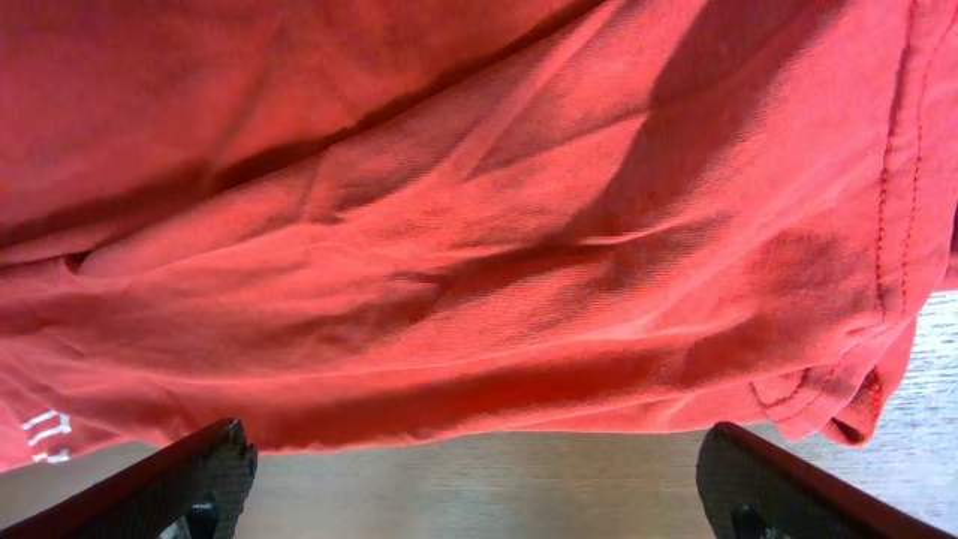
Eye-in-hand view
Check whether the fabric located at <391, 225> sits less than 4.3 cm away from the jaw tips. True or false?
False.
